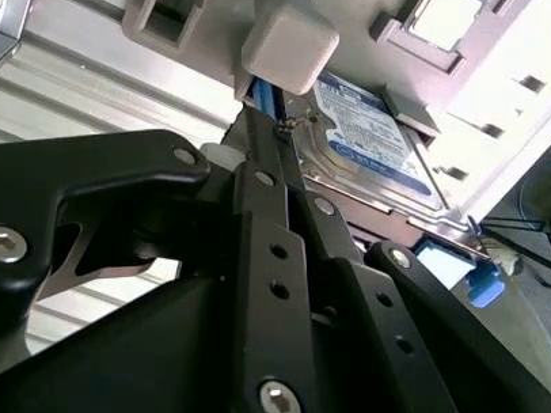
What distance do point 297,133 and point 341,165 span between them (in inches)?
0.93

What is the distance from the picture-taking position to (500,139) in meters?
0.396

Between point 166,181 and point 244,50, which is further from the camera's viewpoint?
point 244,50

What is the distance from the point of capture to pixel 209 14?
12.68 inches

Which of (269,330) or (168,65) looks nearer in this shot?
(269,330)

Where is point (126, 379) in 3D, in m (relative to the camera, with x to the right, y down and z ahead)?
(-0.018, 0.021, 0.066)

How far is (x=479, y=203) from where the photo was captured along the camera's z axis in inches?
16.82

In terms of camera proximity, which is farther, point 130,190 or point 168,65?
point 168,65

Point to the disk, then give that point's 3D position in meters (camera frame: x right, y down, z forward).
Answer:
(372,140), at (0.049, -0.034, 0.282)

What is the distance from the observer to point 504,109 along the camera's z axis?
0.382 meters

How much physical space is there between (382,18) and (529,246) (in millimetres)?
1251

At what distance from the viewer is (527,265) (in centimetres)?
148.7

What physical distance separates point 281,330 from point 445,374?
41 mm

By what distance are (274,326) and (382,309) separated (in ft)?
0.080

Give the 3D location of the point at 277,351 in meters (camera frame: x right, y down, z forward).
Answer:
(0.000, 0.019, 0.072)

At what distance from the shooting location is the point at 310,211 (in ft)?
0.412

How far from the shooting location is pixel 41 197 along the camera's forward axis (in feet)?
0.267

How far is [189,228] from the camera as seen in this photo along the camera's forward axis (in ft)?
0.371
